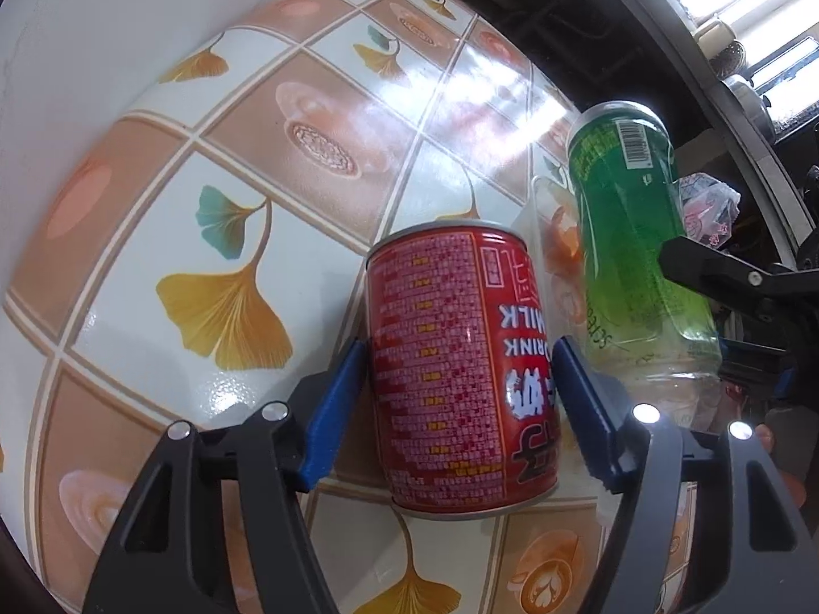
Do you know how wide the red can is (centimetres)? Use a full sentence.
=> The red can is roughly 5.6 cm across.
How far away from the viewer does the red can sit (centimetres)? Use a full sentence.
=> Seen from the camera, the red can lies at a depth of 9.0 cm.
